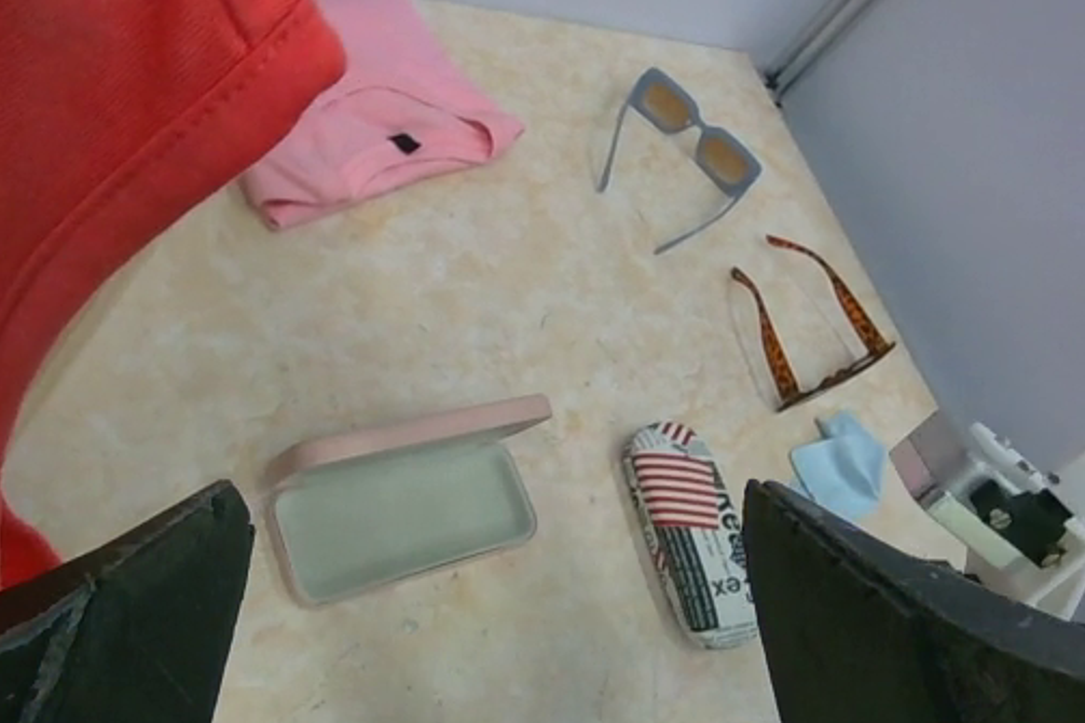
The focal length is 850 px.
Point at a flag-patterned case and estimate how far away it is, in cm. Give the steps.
Pixel: (693, 534)
Edge pixels: (657, 421), (728, 646)
Apparent span = √((728 - 657)² + (646 - 421)²) = 236 px
Physical span ≈ 15.8 cm
Depth = focal length × physical span / apparent span = 850 × 15.8 / 236 = 56.9 cm
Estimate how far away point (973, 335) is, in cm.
85.3
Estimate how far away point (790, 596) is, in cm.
12.4
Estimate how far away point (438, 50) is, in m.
0.707
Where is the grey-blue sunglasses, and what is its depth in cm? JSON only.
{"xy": [728, 156], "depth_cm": 80.2}
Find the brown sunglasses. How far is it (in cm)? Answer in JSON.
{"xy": [786, 374], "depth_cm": 69.8}
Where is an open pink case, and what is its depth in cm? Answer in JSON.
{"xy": [402, 508], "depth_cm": 51.8}
